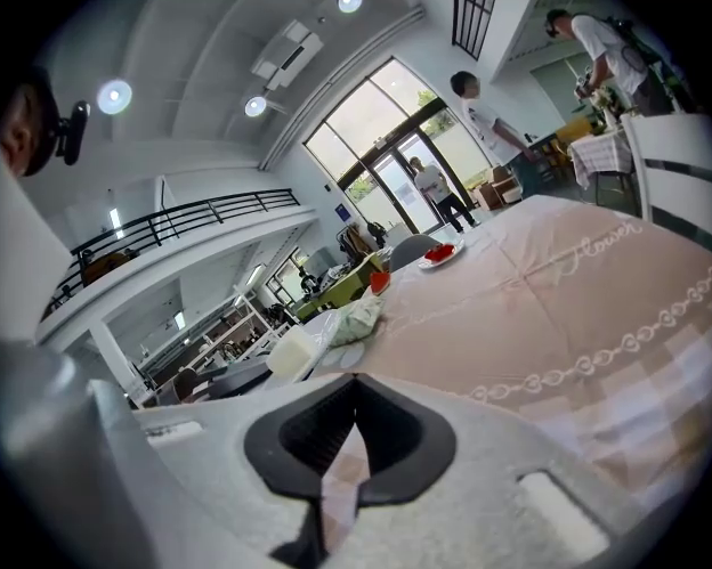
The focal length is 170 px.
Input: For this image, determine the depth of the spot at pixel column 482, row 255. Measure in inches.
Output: Around 12.7 in.
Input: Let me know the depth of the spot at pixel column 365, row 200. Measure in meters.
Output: I'd estimate 4.310 m.
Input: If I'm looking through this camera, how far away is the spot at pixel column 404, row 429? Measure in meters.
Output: The depth is 0.061 m.
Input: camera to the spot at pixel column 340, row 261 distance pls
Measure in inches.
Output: Close to 203.2 in.
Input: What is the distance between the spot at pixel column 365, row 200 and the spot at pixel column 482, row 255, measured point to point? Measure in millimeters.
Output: They're about 4542 mm apart.
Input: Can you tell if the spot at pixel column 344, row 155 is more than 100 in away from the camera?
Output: Yes.
